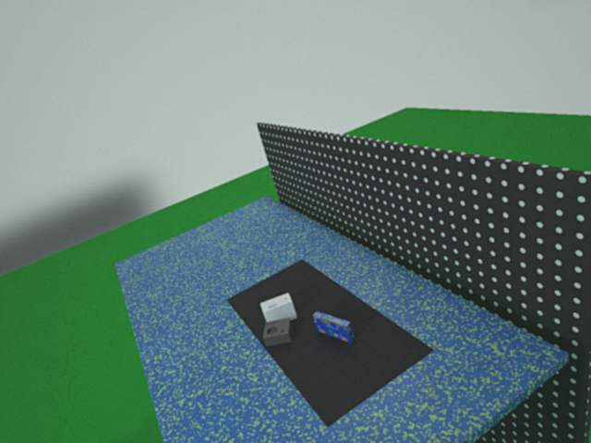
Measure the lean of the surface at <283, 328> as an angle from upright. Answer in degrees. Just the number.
89

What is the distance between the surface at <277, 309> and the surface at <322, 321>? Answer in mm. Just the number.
150

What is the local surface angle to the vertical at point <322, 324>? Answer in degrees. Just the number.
1

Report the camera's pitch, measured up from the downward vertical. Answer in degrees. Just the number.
65

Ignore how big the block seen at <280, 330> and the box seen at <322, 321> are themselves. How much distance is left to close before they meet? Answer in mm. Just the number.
73

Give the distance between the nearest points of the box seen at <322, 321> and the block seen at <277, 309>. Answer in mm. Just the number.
91

